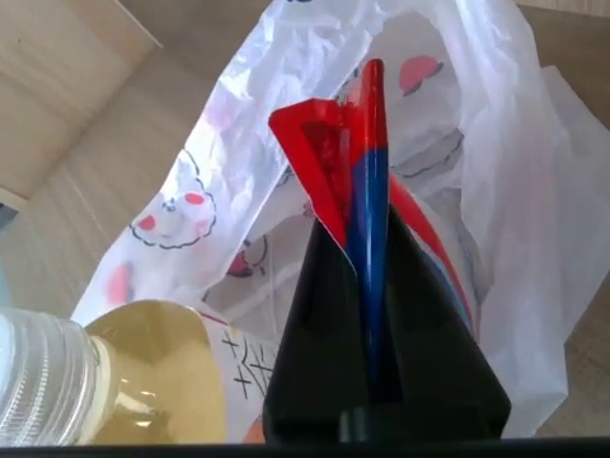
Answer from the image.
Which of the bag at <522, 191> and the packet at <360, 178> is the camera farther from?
the bag
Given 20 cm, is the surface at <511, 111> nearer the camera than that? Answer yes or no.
yes
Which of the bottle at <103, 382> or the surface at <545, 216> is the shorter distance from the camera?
the bottle at <103, 382>
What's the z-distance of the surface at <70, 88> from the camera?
roughly 50.8 cm
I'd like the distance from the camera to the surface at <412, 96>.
roughly 24.3 cm
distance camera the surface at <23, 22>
roughly 45.0 cm
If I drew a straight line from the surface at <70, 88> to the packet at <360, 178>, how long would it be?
roughly 53.9 cm
